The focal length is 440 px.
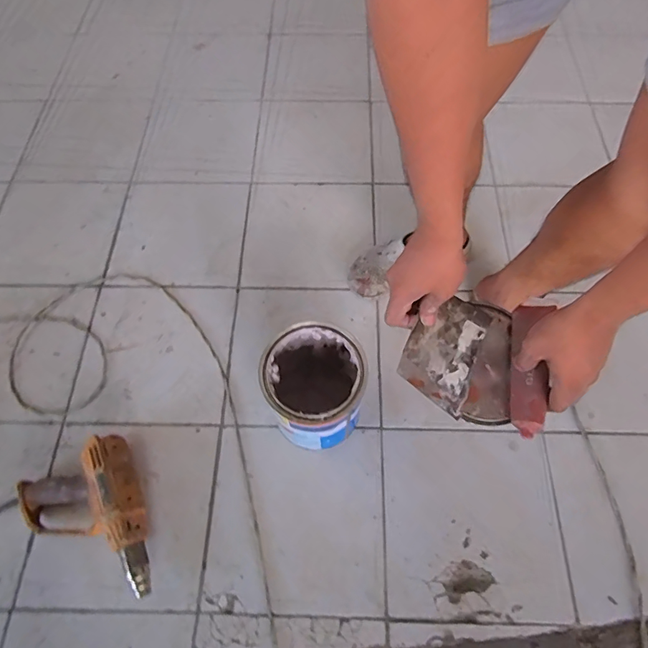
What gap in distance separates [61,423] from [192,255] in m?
0.438

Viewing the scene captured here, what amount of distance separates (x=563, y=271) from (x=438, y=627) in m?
0.603

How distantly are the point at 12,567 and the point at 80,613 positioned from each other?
0.150 m

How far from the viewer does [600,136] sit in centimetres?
113.4

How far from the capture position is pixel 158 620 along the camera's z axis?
2.378 ft

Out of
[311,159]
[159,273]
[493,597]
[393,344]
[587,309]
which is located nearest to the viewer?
[587,309]

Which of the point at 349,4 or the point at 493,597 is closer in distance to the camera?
the point at 493,597

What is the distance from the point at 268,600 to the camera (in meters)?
0.734

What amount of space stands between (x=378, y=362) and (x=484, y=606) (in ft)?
1.482

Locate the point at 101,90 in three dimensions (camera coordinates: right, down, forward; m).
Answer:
(-0.662, -0.697, 1.325)

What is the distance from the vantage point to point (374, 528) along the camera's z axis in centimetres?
77.7

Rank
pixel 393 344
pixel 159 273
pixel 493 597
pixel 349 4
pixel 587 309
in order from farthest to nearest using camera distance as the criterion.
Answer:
pixel 349 4, pixel 159 273, pixel 393 344, pixel 493 597, pixel 587 309

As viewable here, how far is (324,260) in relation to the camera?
1.031 meters

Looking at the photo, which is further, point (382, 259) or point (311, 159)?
point (311, 159)

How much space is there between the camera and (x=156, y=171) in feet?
3.807

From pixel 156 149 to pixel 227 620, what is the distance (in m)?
1.095

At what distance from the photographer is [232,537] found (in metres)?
0.769

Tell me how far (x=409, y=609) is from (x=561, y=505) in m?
0.324

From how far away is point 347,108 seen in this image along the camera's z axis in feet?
4.112

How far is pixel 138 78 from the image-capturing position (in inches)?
53.36

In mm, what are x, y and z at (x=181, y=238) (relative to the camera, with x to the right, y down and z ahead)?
(-341, -203, 1059)

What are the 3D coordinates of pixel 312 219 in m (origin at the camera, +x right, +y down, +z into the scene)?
(-0.028, -0.258, 1.093)

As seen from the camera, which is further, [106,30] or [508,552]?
[106,30]
